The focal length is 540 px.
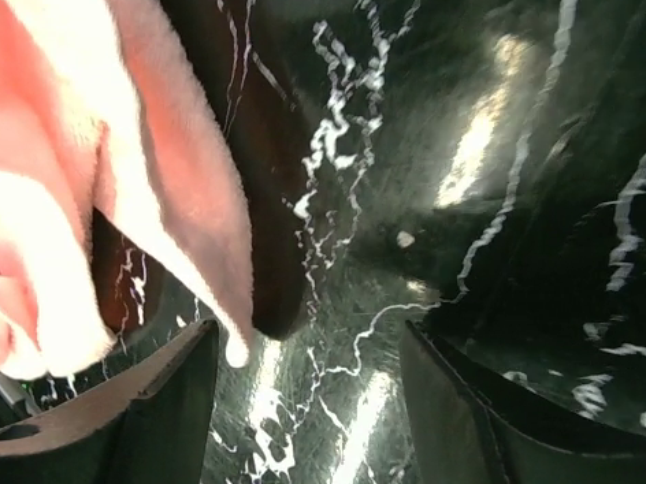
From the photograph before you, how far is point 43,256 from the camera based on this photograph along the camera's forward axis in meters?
0.243

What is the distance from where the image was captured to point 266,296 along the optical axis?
19.3 cm

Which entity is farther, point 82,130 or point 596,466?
point 82,130

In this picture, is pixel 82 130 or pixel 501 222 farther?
pixel 82 130

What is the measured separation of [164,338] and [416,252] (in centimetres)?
14.7

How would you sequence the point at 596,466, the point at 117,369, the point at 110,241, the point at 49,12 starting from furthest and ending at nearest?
the point at 117,369 → the point at 110,241 → the point at 49,12 → the point at 596,466

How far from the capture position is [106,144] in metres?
0.209

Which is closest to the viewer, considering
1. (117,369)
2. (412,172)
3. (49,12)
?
(412,172)

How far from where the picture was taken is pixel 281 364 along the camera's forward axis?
19.9 cm

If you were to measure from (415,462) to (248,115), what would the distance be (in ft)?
0.407

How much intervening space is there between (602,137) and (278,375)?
137 millimetres

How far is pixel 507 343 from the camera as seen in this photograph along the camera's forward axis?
13.8 centimetres

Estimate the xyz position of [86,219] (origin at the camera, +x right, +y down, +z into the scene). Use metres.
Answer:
(-0.099, -0.009, 0.222)

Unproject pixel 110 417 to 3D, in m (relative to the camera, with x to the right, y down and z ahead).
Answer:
(-0.033, 0.027, 0.080)

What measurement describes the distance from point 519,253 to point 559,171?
0.022m

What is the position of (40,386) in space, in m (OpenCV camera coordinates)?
(-0.207, 0.106, 0.381)

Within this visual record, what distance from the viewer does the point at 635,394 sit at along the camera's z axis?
121mm

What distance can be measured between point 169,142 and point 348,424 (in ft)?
0.367

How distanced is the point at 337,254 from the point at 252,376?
0.076m

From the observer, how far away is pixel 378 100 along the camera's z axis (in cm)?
14.2

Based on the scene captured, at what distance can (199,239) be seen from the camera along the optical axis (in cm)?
16.2

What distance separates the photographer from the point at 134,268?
246 millimetres
